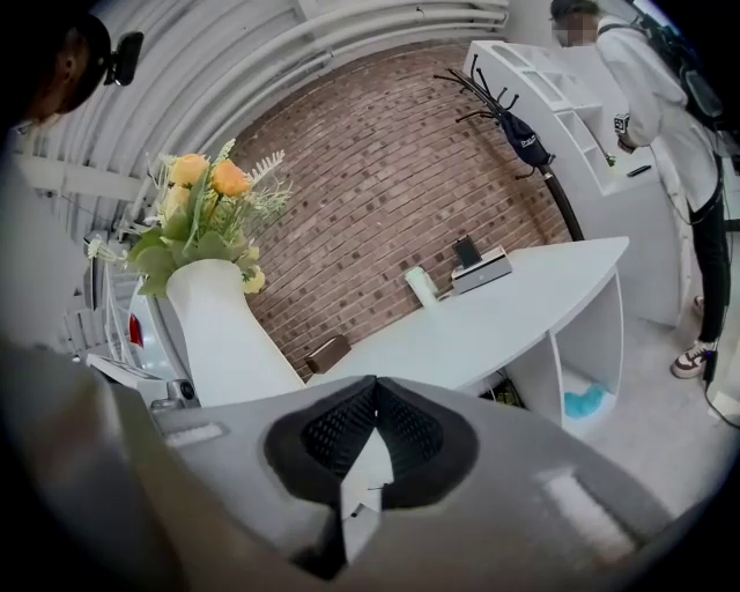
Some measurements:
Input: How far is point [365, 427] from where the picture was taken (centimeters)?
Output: 9.4cm
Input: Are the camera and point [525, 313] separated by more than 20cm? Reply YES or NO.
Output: YES
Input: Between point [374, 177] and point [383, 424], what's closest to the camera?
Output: point [383, 424]
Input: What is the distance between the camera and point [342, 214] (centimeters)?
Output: 89.4cm
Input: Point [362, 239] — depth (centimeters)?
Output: 89.9cm
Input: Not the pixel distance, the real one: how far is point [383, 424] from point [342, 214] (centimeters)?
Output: 96.2cm
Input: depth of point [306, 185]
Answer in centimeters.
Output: 89.4cm
